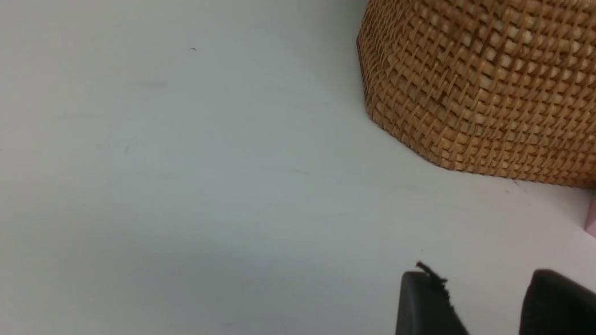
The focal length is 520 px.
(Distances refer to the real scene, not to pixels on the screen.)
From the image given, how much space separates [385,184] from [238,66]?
0.13 m

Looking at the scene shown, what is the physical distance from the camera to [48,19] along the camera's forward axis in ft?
1.12

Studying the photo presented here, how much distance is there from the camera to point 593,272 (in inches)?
11.55

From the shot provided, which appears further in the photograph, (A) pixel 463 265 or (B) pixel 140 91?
(B) pixel 140 91

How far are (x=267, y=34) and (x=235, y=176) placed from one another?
0.511 feet

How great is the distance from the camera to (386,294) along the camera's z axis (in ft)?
0.81

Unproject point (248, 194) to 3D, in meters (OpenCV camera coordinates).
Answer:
(-0.026, 0.014, 0.272)

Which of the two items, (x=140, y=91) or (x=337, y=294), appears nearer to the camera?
(x=337, y=294)

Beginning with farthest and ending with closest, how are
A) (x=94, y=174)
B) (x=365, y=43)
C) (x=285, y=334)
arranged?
(x=365, y=43) → (x=94, y=174) → (x=285, y=334)

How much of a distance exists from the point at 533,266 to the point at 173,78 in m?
0.24

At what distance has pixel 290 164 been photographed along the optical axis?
0.972ft

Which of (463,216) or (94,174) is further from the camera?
(463,216)

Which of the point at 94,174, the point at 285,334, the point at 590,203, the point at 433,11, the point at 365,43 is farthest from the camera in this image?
the point at 365,43

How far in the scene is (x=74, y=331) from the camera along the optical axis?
0.20 metres

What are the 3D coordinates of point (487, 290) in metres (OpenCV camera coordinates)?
(0.096, 0.062, 0.265)

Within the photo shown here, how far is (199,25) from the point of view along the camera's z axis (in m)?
0.38

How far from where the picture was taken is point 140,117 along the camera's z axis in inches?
11.62

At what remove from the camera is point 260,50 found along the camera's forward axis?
37.4cm

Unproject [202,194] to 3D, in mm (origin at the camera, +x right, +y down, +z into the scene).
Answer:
(-49, 14, 265)

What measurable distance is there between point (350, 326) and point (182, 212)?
96 millimetres

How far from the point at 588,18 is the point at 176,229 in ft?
0.73

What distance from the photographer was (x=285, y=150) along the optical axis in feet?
1.00

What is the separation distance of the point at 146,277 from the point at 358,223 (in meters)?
0.11
